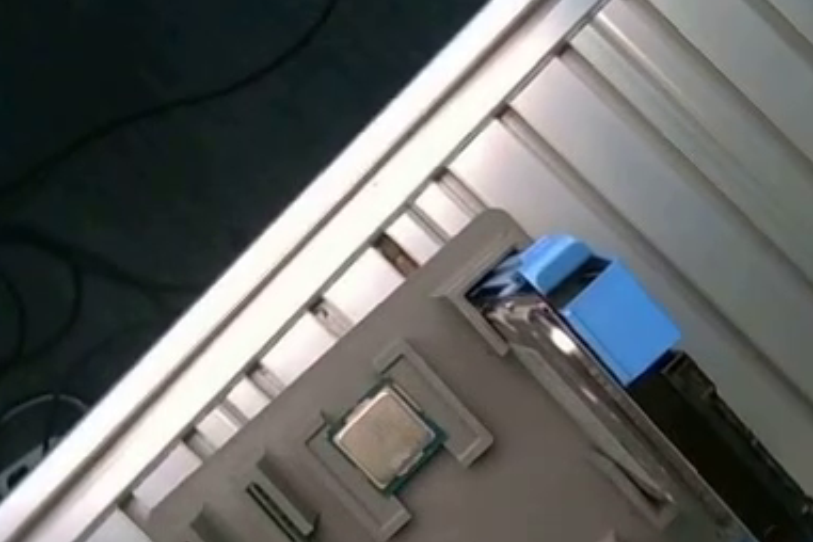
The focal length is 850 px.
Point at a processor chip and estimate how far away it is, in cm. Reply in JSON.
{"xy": [385, 434], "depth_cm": 35.2}
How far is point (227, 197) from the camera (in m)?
1.188
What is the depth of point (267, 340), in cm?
37.2
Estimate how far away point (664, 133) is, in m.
0.381
